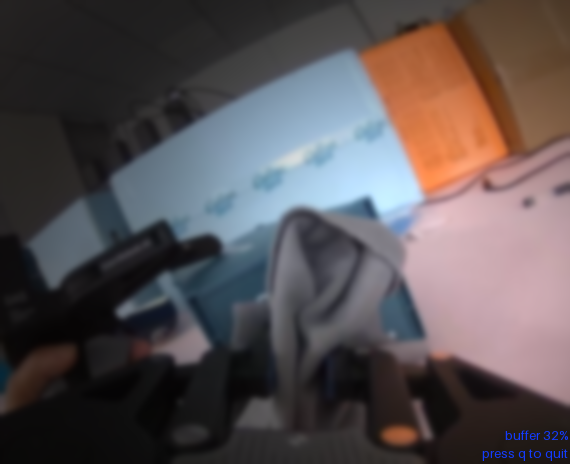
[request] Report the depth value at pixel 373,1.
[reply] About 145.1 in
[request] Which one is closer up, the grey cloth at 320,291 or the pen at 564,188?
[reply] The grey cloth
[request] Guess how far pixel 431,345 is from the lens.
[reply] About 7.8 in
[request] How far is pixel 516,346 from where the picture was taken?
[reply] About 5.9 in
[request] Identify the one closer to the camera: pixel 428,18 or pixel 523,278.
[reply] Pixel 523,278
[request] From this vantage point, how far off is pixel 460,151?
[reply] About 23.9 in
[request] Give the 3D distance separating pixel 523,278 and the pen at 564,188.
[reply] About 6.8 in
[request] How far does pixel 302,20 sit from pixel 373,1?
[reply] About 36.9 in
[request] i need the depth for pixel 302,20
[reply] About 154.9 in
